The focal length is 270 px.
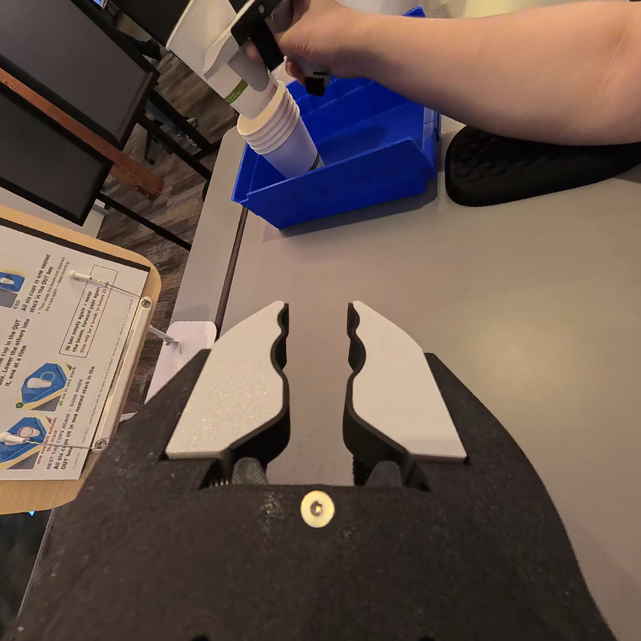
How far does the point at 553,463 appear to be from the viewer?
0.231 meters

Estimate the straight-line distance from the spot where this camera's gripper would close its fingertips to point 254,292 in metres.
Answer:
0.370

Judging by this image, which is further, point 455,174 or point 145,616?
point 455,174

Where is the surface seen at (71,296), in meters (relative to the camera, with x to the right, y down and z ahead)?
(-0.327, -0.032, 0.354)

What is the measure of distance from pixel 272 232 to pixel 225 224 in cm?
16.1

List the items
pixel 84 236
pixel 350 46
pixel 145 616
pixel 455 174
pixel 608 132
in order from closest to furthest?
pixel 145 616 < pixel 608 132 < pixel 350 46 < pixel 455 174 < pixel 84 236

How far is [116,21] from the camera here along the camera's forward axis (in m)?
3.648

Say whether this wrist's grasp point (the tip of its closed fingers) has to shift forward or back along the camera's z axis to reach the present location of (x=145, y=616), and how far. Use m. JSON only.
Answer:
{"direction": "back", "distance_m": 0.107}

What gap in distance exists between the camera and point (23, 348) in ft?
1.054

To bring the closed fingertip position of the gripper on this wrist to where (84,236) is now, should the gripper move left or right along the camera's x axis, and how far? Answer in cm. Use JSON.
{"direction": "left", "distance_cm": 32.7}

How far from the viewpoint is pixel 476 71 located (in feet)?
0.861

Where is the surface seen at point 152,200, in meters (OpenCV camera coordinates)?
(-1.741, -1.244, 2.780)

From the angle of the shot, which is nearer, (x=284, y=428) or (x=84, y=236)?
(x=284, y=428)

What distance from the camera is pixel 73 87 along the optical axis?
0.633 meters

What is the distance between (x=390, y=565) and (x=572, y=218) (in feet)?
1.217

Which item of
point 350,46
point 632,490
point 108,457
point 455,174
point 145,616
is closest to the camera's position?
point 145,616

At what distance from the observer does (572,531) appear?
21.4cm

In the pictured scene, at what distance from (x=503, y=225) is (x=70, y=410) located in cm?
56.9

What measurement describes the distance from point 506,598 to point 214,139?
311.8 centimetres

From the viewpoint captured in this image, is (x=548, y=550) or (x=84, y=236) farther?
(x=84, y=236)

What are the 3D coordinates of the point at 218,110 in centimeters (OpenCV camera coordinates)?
(-98.6, -203.4, 260.7)

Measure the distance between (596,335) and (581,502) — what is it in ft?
0.463

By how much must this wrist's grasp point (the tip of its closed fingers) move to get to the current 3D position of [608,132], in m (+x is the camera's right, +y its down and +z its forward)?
(0.270, -0.168, 0.107)

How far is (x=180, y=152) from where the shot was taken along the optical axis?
0.860 meters

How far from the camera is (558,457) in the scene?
23.1cm

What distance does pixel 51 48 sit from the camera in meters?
0.596

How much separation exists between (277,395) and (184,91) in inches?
181.06
